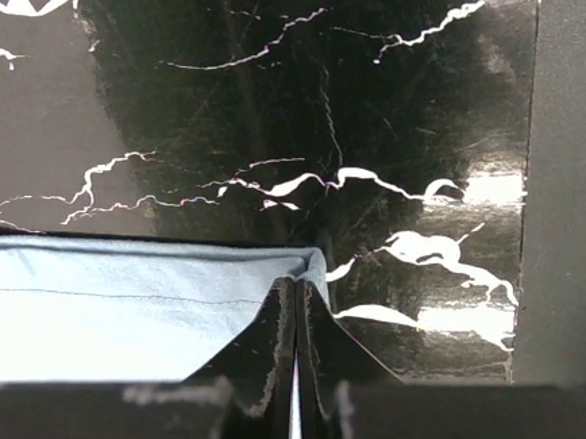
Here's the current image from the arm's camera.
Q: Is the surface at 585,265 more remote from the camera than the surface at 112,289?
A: no
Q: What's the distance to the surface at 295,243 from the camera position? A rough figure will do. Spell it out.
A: sixteen centimetres
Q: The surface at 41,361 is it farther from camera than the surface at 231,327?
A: yes
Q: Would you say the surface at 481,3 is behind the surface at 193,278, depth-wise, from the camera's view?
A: no
